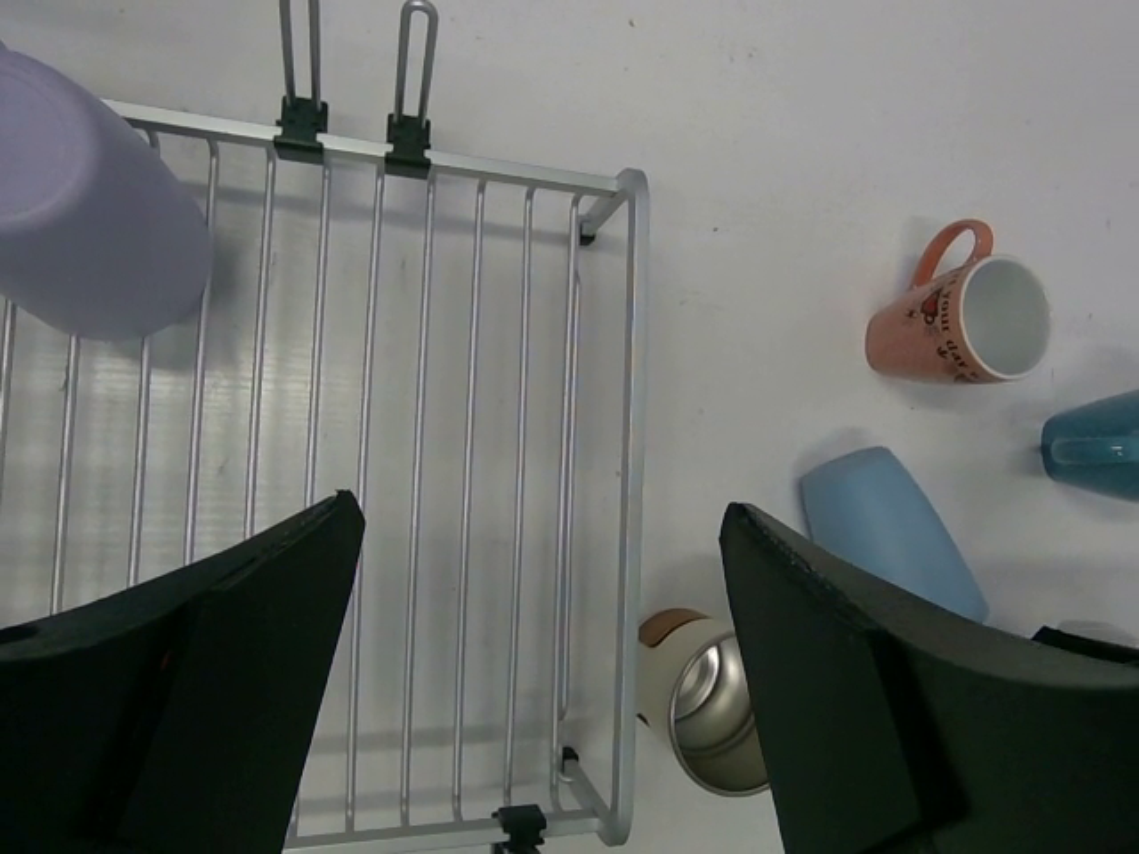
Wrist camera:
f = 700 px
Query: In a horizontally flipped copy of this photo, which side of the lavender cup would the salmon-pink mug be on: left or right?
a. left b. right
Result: a. left
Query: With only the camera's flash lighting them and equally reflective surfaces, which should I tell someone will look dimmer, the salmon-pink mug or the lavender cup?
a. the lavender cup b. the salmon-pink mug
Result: b. the salmon-pink mug
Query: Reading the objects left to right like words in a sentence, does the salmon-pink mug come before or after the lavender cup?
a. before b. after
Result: b. after
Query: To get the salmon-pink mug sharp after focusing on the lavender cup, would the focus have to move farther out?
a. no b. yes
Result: b. yes
